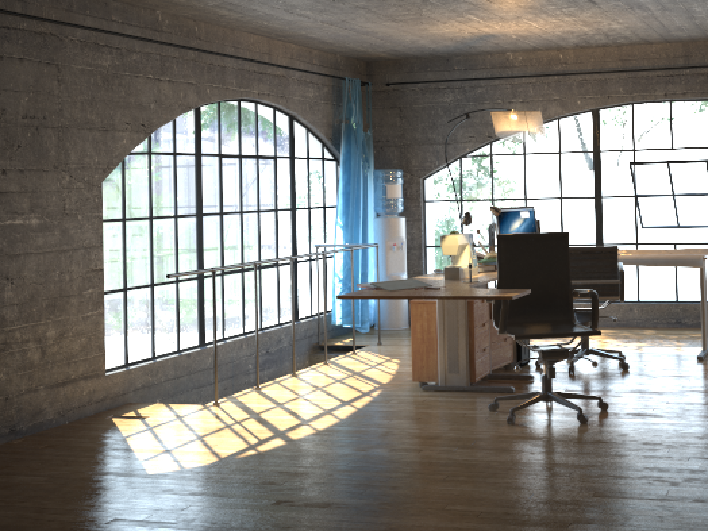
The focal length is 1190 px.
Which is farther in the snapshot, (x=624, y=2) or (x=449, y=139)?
(x=449, y=139)

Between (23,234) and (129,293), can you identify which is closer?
(23,234)

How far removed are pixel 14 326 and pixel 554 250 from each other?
9.94 feet

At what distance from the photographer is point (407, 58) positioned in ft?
36.5

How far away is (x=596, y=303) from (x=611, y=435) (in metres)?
0.83

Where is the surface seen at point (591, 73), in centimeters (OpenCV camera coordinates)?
(210, -170, 1036)

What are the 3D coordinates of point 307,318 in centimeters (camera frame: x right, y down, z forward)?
(-39, 44, 1027)

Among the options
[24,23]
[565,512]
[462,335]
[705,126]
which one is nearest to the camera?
[565,512]

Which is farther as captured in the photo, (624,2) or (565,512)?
(624,2)

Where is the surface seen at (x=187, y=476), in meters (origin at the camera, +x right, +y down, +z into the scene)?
(-0.76, 0.96, 5.69)

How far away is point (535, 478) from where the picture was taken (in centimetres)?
532

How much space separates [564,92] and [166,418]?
5.17 metres

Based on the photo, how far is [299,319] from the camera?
10.1 metres

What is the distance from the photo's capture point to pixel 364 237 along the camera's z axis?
10.7m

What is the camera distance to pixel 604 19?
8.67m

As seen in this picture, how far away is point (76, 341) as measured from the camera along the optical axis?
721 centimetres

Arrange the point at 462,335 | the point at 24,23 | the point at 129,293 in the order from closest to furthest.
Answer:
the point at 24,23 < the point at 462,335 < the point at 129,293

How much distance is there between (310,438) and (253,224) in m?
29.1

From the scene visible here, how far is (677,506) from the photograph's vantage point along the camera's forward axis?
4.77 m

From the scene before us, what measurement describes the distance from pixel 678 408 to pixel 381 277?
464cm

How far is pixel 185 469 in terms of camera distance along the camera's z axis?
5825 mm

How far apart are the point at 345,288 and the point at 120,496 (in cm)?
522

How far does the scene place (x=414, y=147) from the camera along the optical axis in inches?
441
